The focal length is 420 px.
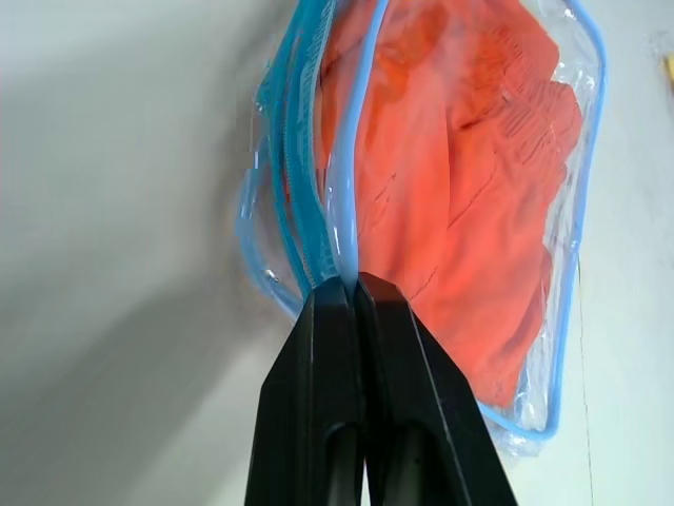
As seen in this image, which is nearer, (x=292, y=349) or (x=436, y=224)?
(x=292, y=349)

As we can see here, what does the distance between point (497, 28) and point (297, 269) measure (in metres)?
0.151

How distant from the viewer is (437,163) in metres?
0.146

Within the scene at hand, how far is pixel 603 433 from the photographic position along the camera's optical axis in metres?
0.270

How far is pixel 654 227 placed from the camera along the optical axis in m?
0.417

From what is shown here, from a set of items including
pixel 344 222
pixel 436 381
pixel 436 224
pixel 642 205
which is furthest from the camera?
pixel 642 205

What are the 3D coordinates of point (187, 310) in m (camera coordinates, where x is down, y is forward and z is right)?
(0.018, 0.130, -0.045)

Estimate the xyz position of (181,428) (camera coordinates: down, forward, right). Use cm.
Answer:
(5.1, 12.1, -4.4)

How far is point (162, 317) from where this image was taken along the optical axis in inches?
4.92

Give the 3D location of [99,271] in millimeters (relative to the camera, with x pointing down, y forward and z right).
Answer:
(5, 118, -66)

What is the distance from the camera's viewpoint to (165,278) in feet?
0.420

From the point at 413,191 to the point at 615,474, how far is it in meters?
0.263

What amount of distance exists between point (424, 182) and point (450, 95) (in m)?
0.042

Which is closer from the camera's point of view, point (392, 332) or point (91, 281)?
point (392, 332)

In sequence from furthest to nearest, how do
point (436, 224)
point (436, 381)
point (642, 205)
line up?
point (642, 205)
point (436, 224)
point (436, 381)

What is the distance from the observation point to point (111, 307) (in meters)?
0.117

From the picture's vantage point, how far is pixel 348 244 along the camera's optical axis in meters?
0.092

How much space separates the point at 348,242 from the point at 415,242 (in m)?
0.048

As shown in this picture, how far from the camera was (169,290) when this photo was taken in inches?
5.04

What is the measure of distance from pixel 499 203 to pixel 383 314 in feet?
0.381

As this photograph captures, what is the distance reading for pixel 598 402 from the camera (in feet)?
0.905

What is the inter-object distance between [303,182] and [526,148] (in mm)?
128
